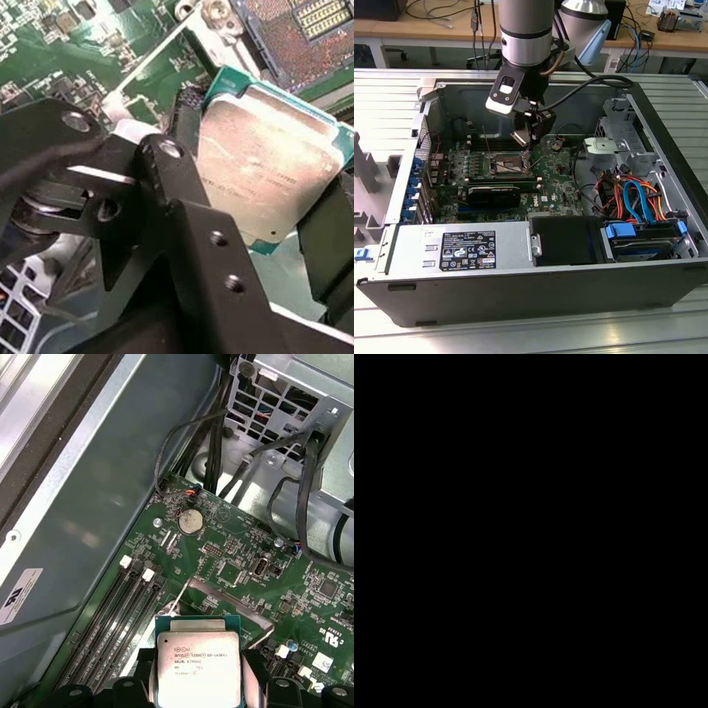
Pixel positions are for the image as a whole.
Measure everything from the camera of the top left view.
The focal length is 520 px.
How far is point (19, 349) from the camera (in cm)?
26.7
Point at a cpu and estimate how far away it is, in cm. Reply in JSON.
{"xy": [269, 162], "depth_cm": 14.7}
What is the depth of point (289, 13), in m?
0.204
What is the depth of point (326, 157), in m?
0.146
